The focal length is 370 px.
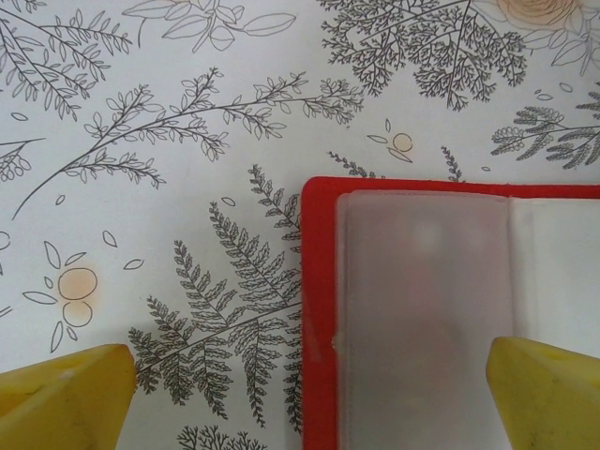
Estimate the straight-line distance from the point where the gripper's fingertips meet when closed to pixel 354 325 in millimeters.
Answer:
26

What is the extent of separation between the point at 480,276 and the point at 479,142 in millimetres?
52

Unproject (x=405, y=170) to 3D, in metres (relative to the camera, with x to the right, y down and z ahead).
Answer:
(0.038, -0.021, 0.136)

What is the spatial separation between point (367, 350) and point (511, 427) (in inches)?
1.65

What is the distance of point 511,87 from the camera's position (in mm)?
143

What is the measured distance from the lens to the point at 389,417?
0.371ft

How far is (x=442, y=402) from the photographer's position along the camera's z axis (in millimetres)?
116

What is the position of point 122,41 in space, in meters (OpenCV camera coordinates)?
(-0.067, -0.068, 0.134)

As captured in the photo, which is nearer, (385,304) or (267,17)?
(385,304)

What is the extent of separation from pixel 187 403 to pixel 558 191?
155 millimetres

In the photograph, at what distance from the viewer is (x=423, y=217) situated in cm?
12.2

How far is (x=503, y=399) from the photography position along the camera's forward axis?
0.09 m

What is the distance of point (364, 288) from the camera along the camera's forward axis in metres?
0.12

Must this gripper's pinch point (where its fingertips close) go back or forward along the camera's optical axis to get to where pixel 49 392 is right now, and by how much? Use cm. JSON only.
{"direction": "back", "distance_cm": 2.6}

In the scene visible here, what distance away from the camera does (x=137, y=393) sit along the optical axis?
121mm

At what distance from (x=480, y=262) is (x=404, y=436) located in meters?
0.06

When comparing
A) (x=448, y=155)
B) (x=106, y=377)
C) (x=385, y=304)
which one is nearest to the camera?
(x=106, y=377)

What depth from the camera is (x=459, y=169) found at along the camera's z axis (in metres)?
0.14

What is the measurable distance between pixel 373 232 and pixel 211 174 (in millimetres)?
61

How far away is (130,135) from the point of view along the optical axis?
5.14 inches

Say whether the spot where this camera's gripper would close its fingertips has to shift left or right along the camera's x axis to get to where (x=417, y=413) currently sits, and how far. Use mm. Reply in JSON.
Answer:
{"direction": "right", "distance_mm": 34}

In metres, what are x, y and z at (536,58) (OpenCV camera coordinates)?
(0.094, -0.067, 0.145)

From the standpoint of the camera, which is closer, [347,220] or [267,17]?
[347,220]

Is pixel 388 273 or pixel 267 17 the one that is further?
pixel 267 17

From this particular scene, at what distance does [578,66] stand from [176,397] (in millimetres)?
198

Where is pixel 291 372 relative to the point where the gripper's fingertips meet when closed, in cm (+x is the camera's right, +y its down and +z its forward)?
(-0.6, 1.6, 3.1)

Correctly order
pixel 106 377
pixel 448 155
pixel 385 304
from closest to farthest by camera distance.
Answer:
1. pixel 106 377
2. pixel 385 304
3. pixel 448 155
